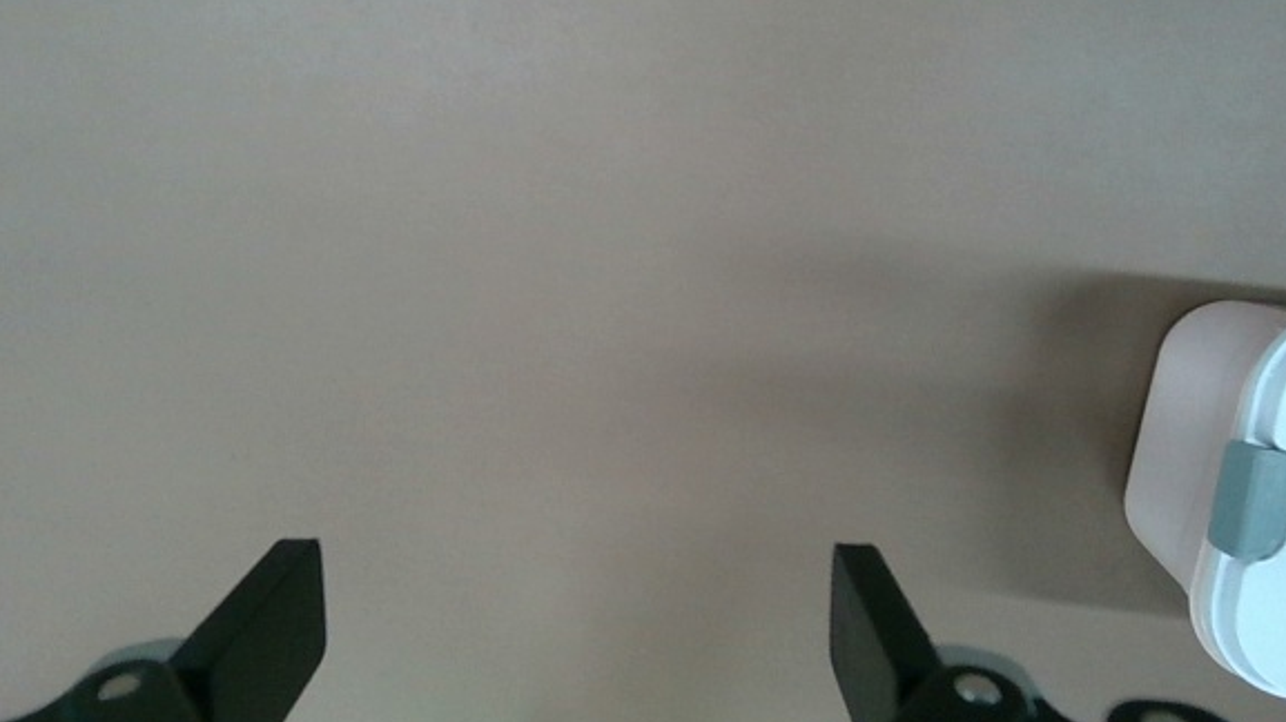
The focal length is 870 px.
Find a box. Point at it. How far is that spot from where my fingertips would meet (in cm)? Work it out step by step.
Where the fingertips would meet: pixel (576, 590), depth ~ 16.4 cm
Box: pixel (1249, 498), depth ~ 47.8 cm
Ahead = object depth - fingertip depth = 47.8 - 16.4 = 31.4 cm
Right of the fingertips ~ 35.6 cm
Down from the fingertips ~ 6.9 cm
Straight-line distance = sqrt(ahead**2 + right**2 + down**2) = sqrt(31.4**2 + 35.6**2 + 6.9**2) = 48.0 cm
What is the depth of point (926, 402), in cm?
64.2
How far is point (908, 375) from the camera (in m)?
0.64
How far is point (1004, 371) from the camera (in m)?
0.64
